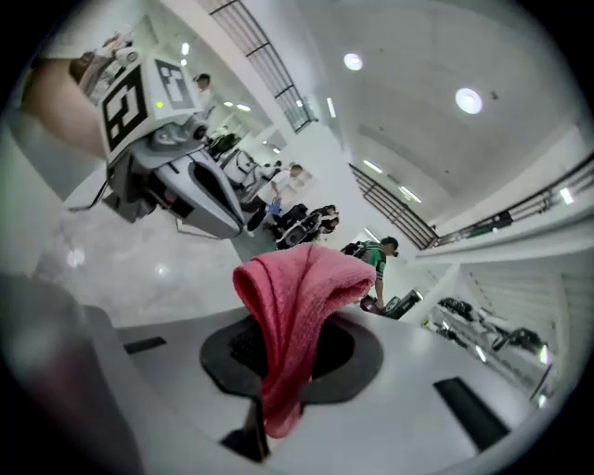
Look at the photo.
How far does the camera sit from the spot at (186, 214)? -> 9.9 cm
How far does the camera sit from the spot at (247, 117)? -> 348.3 cm
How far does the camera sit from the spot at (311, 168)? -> 375.1 cm
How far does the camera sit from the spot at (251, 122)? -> 362.7 cm
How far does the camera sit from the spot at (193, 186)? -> 10.6 cm
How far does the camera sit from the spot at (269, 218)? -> 379.6 cm
